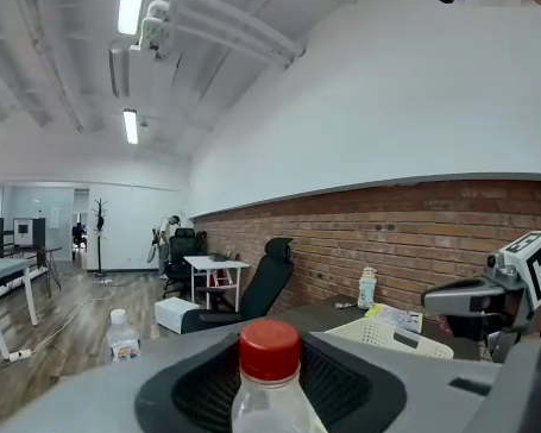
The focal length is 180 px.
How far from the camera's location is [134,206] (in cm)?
376.0

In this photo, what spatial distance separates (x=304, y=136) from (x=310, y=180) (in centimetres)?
37.0

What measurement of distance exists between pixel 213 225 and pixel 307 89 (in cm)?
254.6

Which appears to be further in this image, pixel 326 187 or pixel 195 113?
pixel 195 113

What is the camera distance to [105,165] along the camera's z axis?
3.357 metres

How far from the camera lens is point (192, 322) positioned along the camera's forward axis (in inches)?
39.63

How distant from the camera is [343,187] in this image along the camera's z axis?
1057mm

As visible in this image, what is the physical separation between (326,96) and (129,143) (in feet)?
15.509

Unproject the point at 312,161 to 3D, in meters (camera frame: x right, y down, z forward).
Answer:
(0.289, -0.391, 1.247)

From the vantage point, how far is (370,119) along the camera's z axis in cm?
91.8

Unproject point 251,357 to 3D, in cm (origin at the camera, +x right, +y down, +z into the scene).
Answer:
(-0.9, 7.1, 7.4)

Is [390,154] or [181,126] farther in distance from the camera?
[181,126]

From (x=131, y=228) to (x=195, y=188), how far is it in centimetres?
186.9

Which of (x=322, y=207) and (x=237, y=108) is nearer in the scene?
(x=322, y=207)

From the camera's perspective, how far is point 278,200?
1611 mm

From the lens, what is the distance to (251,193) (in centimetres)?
187.8

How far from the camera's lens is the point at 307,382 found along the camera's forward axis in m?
0.071
